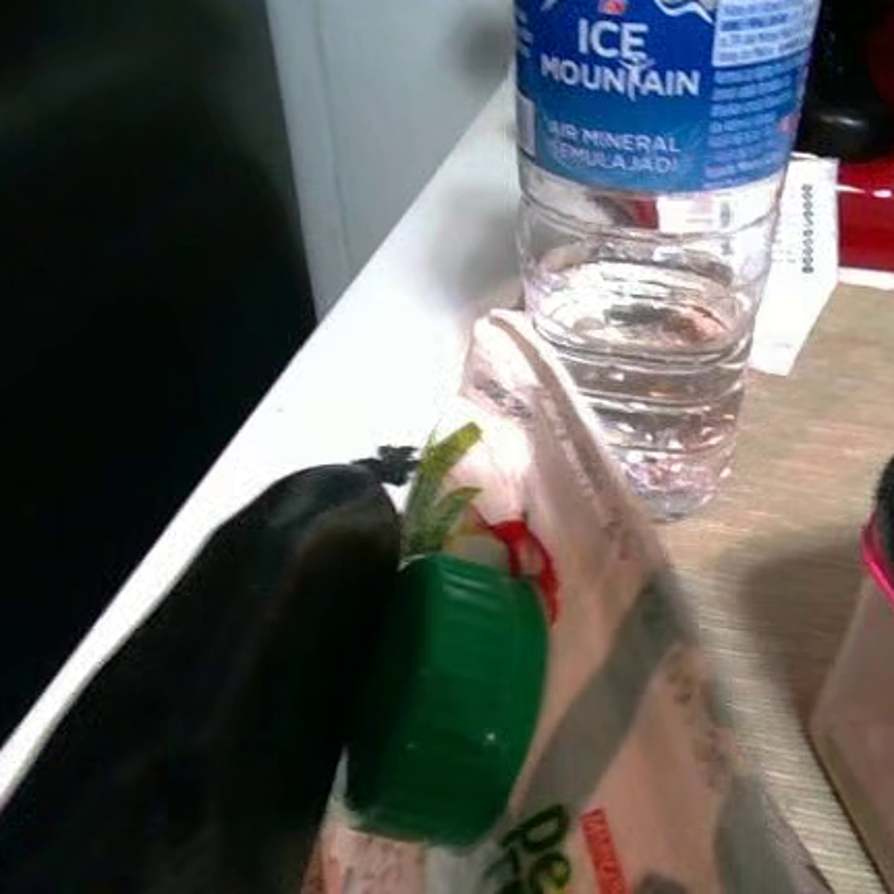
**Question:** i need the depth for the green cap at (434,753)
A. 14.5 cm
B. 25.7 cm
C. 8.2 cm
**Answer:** C

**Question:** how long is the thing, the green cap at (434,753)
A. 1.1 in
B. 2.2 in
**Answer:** A

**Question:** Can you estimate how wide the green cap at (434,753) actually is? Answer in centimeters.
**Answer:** 1.8 cm

